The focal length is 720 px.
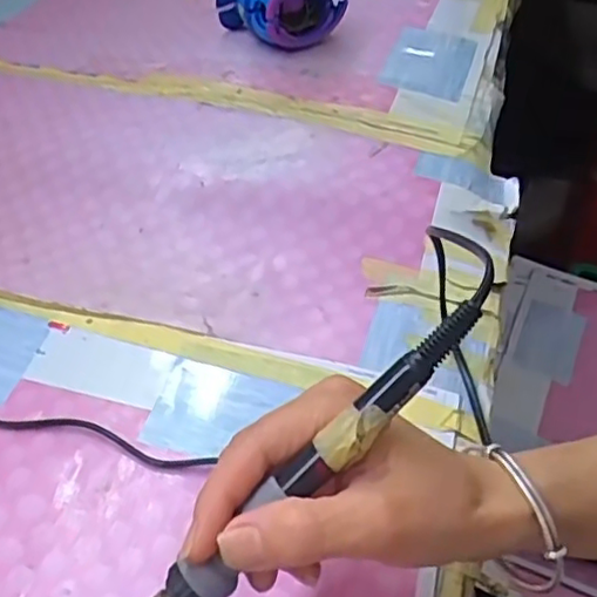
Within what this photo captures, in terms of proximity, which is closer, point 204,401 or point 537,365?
point 204,401

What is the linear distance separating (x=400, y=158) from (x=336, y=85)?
0.10 meters

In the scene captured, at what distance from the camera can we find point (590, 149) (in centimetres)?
105.5

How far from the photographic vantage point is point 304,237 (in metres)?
0.49

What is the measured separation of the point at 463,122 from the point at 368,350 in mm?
225

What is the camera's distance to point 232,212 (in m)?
0.49

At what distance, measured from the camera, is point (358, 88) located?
0.58 metres

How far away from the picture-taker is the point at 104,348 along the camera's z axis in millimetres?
429

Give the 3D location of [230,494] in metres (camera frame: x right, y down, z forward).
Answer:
(-0.024, 0.068, 0.255)

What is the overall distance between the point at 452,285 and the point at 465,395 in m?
0.08

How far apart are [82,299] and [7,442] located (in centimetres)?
10.4

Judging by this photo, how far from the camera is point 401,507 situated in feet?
0.83

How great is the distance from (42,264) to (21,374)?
0.296ft

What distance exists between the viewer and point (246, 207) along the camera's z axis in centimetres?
49.5

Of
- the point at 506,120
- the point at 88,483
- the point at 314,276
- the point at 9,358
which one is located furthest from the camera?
the point at 506,120

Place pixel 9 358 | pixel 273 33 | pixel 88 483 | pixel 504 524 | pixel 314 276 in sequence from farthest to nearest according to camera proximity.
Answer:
pixel 273 33, pixel 314 276, pixel 9 358, pixel 88 483, pixel 504 524

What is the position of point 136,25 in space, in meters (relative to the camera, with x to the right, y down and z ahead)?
(-0.152, -0.257, 0.656)

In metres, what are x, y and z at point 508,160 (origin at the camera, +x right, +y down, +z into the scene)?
(0.325, -0.215, 1.111)

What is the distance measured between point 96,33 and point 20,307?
31.8 cm

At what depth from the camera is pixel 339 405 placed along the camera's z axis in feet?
0.89

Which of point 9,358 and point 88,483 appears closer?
point 88,483

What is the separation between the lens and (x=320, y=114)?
0.55 metres

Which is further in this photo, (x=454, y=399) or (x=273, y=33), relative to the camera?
(x=273, y=33)
